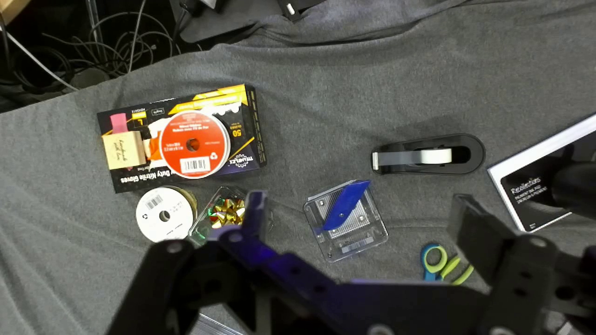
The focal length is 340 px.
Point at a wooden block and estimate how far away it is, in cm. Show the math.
Position in the image: (123, 143)
Edge pixels: (105, 153), (143, 146)
Size in pixels = sqrt((143 - 105)^2 + (153 - 146)^2) = 39 px
Physical size: about 5.6 cm
Distance = focal length * physical size / size in pixels = 340 * 5.6 / 39 = 48.8 cm
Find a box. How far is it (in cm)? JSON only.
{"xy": [228, 101], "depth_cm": 51.6}
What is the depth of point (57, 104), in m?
0.599
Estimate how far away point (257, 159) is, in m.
0.534
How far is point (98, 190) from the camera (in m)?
0.611
